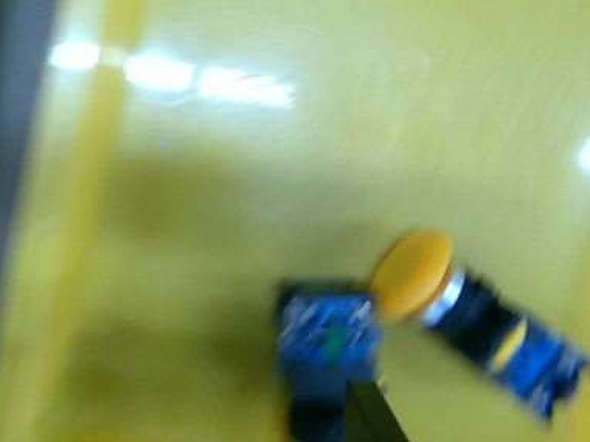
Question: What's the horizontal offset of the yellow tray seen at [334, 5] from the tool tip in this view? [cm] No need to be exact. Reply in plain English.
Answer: From here, 6 cm to the right.

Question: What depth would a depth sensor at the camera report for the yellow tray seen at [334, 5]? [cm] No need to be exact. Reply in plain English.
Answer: Close to 24 cm.

